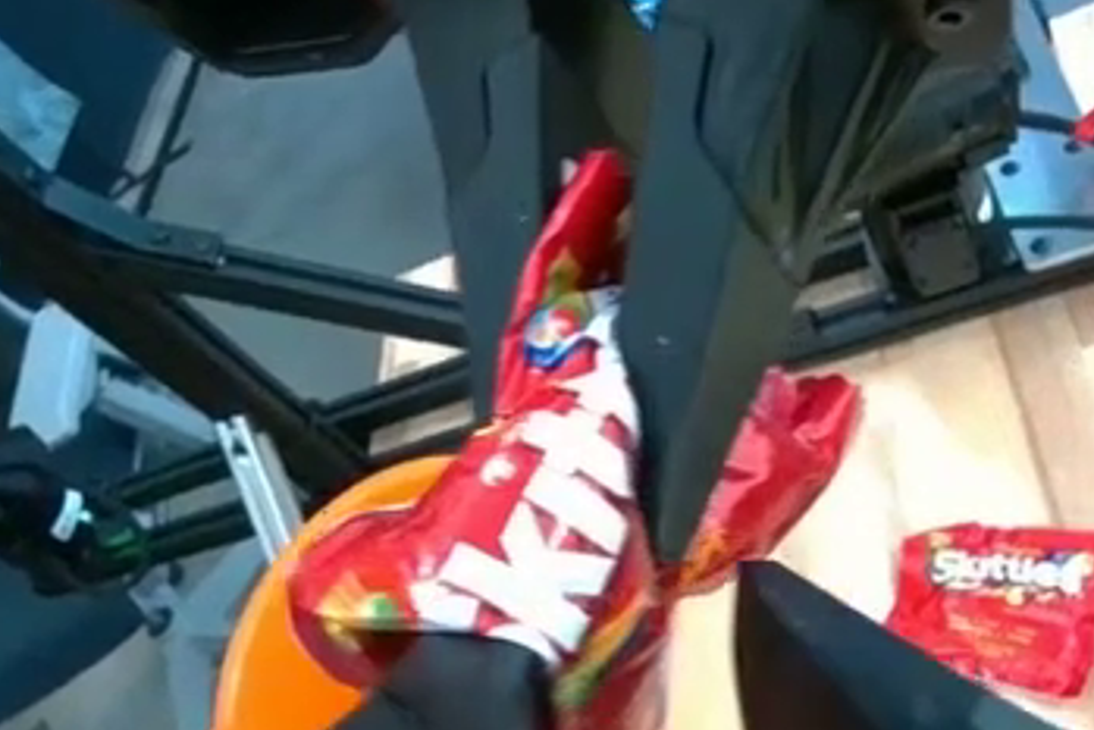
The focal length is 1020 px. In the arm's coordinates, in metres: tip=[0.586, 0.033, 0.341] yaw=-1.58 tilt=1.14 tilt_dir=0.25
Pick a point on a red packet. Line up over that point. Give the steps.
Red packet: at (1001, 590)
Going straight down, the gripper lands at: (668, 614)
Offset right in the picture ≈ 0.022 m
Offset up in the picture ≈ 0.169 m
Picture right, in the arm's axes = (cos(yaw), sin(yaw)) = (cos(-1.58), sin(-1.58)) = (-0.009, -1.000)
Picture up, in the arm's axes = (-sin(yaw), cos(yaw)) = (1.000, -0.009)
Move = offset right × picture right + offset up × picture up = 0.022 × (-0.009, -1.000) + 0.169 × (1.000, -0.009) = (0.169, -0.024) m
New position = tip + move = (0.586, 0.033) + (0.169, -0.024) = (0.755, 0.009) m
Distance to move = √(0.169² + (-0.024)²) = 0.171 m
Lined up to begin with (within 0.02 m)? 0.171 ≥ 0.02, so no
